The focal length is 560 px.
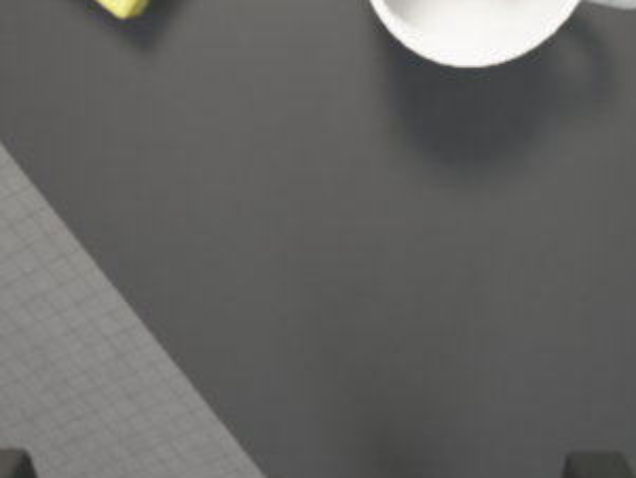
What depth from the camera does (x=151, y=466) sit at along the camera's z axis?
60.32 inches

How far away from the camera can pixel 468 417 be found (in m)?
0.404

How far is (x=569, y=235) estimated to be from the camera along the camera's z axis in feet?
1.097

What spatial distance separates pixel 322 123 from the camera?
1.039ft

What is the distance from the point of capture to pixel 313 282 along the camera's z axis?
1.193 feet

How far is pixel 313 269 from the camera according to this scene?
0.360 metres

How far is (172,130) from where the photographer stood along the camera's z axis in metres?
0.326

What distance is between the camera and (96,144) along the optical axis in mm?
334

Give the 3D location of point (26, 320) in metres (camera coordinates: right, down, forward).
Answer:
(-0.671, 0.186, 1.350)

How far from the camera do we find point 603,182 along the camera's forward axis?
12.51 inches

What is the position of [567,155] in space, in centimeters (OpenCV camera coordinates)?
(14.4, -4.8, 31.2)
